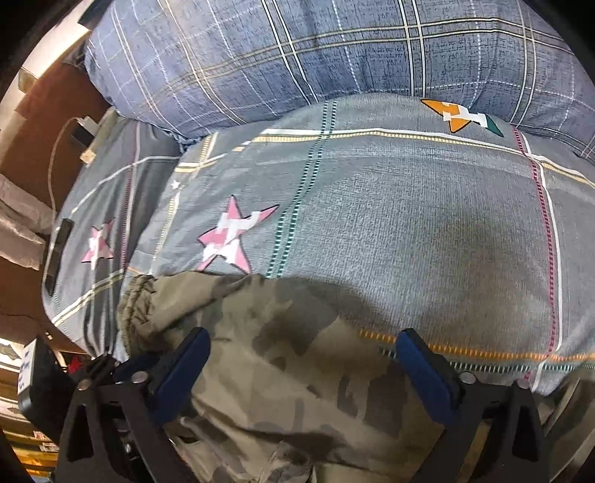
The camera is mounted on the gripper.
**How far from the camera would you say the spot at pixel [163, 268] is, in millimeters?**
Maybe 274 mm.

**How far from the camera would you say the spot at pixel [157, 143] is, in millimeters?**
Maybe 360 mm.

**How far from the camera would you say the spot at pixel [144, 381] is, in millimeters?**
Maybe 61 mm.

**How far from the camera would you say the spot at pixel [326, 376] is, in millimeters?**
Maybe 133 mm.

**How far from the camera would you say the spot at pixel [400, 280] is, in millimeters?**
Maybe 150 mm.

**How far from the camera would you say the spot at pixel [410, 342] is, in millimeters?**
Maybe 96 mm.

